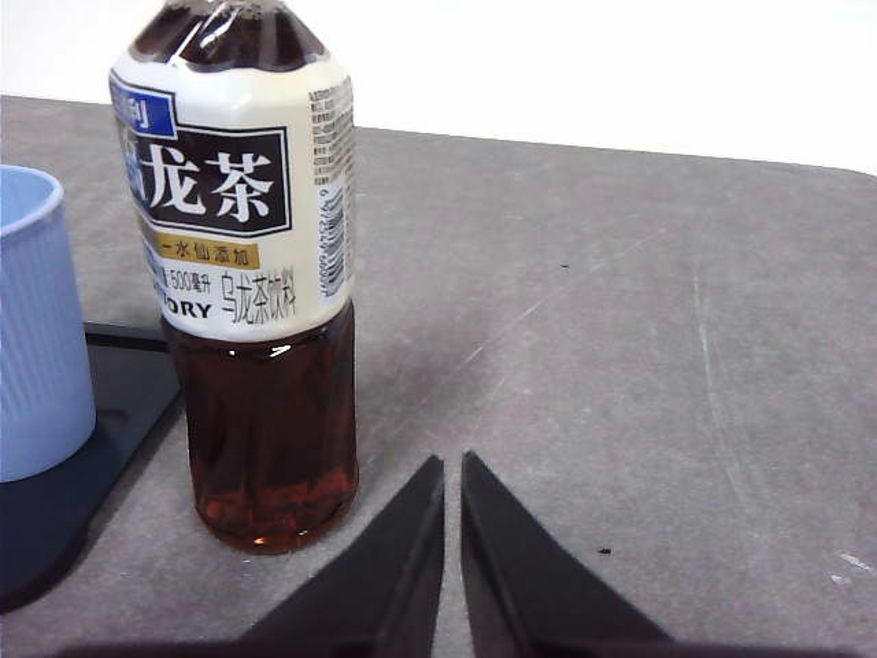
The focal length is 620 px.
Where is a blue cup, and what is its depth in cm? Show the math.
Location: (47, 398)
Opposite edges: (47, 174), (47, 468)
Span in pixels = 468 - 174 = 294 px
Real span ≈ 11.7 cm
Depth = focal length * real span / span in pixels = 620 * 11.7 / 294 = 24.7 cm
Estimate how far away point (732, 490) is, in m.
0.280
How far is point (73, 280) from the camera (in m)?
0.242
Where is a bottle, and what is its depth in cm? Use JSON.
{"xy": [233, 103], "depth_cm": 14.6}
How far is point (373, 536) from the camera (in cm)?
8.8
